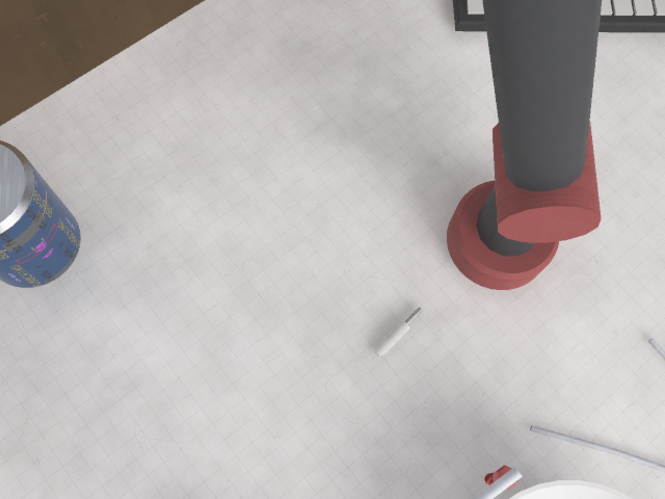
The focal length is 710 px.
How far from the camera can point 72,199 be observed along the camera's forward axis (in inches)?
22.78

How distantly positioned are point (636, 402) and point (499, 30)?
14.06 inches

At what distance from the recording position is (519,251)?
20.71 inches

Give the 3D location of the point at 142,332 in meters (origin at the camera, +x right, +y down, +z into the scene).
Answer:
(-0.144, 0.063, 0.544)

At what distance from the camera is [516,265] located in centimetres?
53.5

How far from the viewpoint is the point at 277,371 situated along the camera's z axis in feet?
1.763

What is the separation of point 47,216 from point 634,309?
0.446m

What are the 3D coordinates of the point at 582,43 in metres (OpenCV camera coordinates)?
(0.105, -0.087, 0.299)

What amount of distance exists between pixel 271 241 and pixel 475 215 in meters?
0.162

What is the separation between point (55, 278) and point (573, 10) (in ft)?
1.398

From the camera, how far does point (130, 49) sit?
62.8 cm

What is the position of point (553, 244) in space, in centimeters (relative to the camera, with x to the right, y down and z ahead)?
(16.8, -0.4, 54.1)

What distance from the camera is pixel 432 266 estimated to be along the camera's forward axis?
56.9cm

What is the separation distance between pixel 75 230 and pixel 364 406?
0.849 ft

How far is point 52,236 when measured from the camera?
50.8 cm

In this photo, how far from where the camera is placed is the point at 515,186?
0.437 metres

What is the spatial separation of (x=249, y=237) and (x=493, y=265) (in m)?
0.192

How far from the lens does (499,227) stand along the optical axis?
45.4cm
